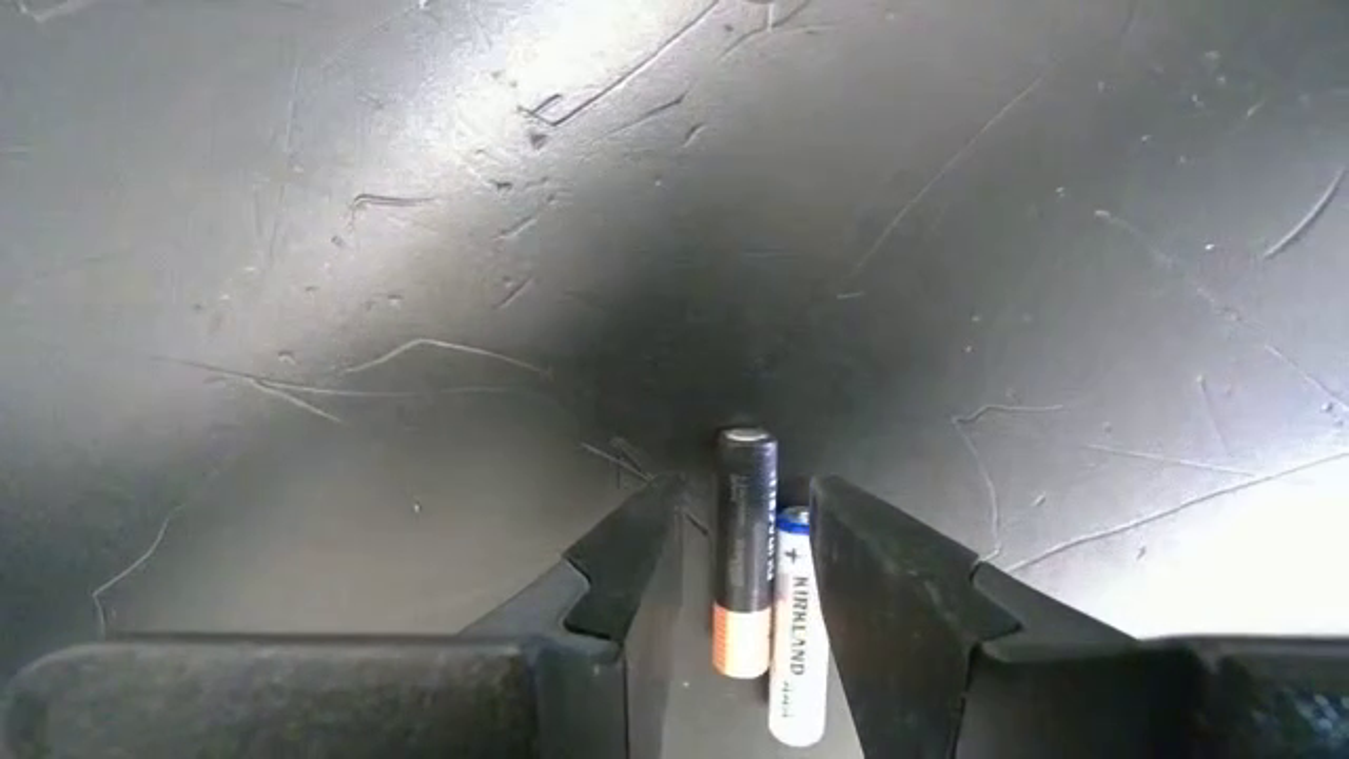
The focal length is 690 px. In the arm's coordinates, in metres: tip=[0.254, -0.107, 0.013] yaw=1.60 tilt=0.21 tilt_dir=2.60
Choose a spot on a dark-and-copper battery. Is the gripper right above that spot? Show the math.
Dark-and-copper battery: at (745, 549)
Going straight down, the gripper lands at: (742, 503)
Offset right in the picture ≈ 0.001 m
Offset up in the picture ≈ -0.008 m
Picture right, in the arm's axes = (cos(yaw), sin(yaw)) = (cos(1.60), sin(1.60)) = (-0.029, 1.000)
Picture up, in the arm's axes = (-sin(yaw), cos(yaw)) = (-1.000, -0.029)
Move = offset right · picture right + offset up · picture up = 0.001 · (-0.029, 1.000) + (-0.008) · (-1.000, -0.029) = (0.008, 0.001) m
Target = tip + move = (0.254, -0.107) + (0.008, 0.001) = (0.262, -0.106) m
Distance to move = √(0.008² + 0.001²) = 0.008 m
Lined up (within 0.02 m)? 0.008 < 0.02, so yes
